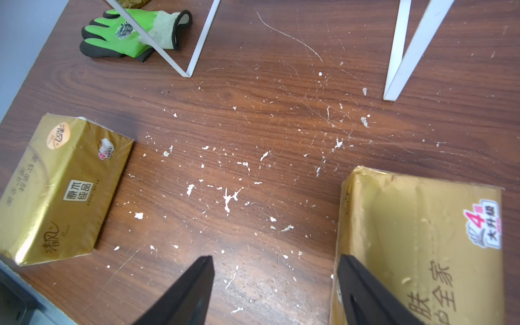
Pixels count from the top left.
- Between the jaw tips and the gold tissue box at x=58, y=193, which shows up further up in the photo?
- The gold tissue box at x=58, y=193
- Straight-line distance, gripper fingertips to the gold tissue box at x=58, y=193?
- Approximately 0.277 m
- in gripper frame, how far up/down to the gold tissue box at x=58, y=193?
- Down 0.036 m
